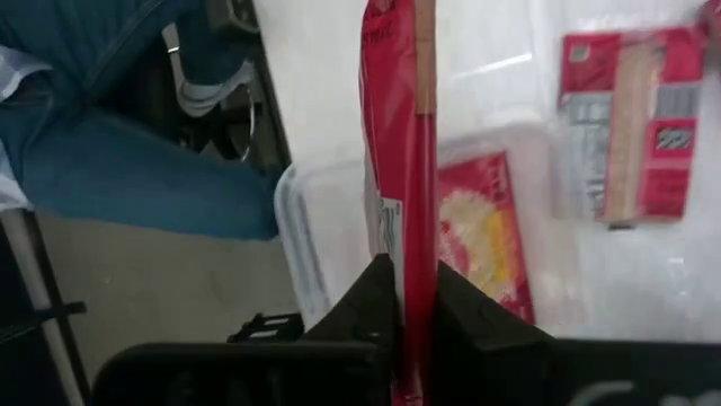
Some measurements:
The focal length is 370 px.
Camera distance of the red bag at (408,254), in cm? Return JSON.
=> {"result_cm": 8.0}
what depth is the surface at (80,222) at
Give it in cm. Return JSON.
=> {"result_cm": 141.5}
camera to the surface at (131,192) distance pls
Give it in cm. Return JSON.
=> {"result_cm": 63.8}
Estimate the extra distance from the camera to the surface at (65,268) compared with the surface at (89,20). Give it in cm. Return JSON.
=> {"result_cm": 87.9}
